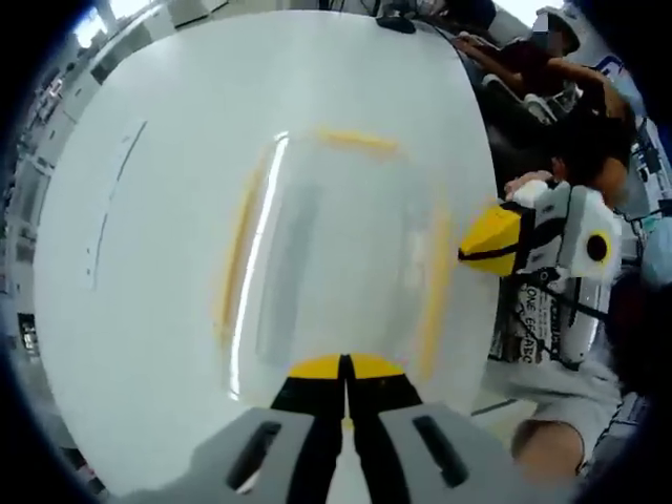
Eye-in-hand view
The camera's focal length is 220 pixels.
Find the distance between pixel (207, 411) and the camera.
[a] 7.9 cm [b] 17.0 cm [c] 3.7 cm
b
What depth does the camera see pixel (492, 292) at?
[a] 15.2 cm [b] 22.3 cm [c] 10.3 cm
b
Please tell me the depth of pixel (428, 295) as seen from the camera.
[a] 77.9 cm [b] 33.0 cm [c] 21.4 cm [d] 50.7 cm
c
What depth does the camera see pixel (384, 158) at?
[a] 23.4 cm [b] 43.8 cm
a
What distance separates pixel (368, 107) from the camera?
[a] 52.1 cm [b] 24.5 cm
b
What's the camera's distance to pixel (516, 350)?
[a] 40.6 cm [b] 78.4 cm [c] 21.1 cm [d] 151.2 cm
c
